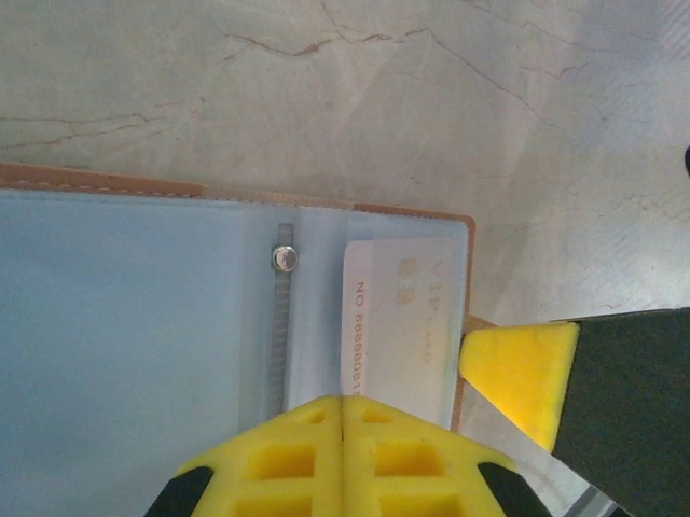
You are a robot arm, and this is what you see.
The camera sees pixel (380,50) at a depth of 120 mm.
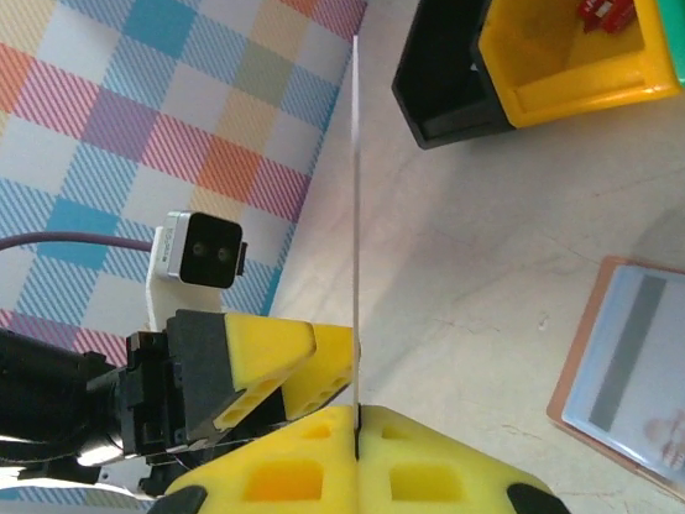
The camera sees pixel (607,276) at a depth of 288 mm.
